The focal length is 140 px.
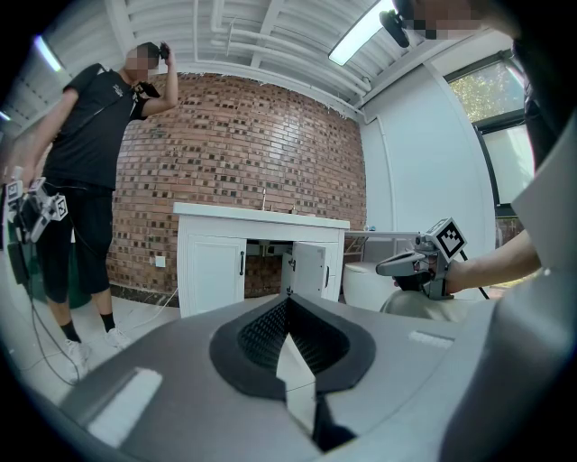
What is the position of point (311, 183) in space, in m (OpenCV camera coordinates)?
(0.242, -0.476, 1.378)

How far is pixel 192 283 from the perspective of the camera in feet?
1.880

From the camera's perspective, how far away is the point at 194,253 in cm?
58.1

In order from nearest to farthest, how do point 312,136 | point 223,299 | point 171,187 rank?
point 223,299 < point 171,187 < point 312,136

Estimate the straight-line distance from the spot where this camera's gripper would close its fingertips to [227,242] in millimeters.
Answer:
615

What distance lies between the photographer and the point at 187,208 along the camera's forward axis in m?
0.533

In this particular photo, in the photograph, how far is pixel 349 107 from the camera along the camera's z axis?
1.561 m

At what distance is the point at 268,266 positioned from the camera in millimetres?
1200

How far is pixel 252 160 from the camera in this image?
1147 millimetres

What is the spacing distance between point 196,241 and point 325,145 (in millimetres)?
1652

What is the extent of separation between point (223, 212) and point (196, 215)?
128mm

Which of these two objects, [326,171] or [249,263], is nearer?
[249,263]

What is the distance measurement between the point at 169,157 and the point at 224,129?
56.2cm

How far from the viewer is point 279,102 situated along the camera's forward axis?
124.2 centimetres

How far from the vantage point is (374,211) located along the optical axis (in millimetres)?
1596

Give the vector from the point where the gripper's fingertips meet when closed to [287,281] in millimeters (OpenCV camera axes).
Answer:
(-16, 293, 757)

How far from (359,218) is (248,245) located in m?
1.418

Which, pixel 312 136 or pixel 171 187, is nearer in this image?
pixel 171 187

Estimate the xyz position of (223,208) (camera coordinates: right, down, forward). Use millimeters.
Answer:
(-303, -93, 594)

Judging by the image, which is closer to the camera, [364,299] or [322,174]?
[364,299]

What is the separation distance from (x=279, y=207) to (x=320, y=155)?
31.86 inches

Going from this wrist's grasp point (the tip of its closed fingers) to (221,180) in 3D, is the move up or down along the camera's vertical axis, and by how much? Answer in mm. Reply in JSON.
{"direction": "up", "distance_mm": 467}

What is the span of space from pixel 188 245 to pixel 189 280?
174 millimetres

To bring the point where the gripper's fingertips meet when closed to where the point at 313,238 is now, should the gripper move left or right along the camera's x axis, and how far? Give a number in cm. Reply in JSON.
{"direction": "right", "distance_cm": 14.3}

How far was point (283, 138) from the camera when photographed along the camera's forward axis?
1.261 metres

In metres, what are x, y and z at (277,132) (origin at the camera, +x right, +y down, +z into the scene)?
(-0.115, -1.003, 1.236)

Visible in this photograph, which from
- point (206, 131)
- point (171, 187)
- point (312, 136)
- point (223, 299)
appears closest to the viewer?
point (223, 299)
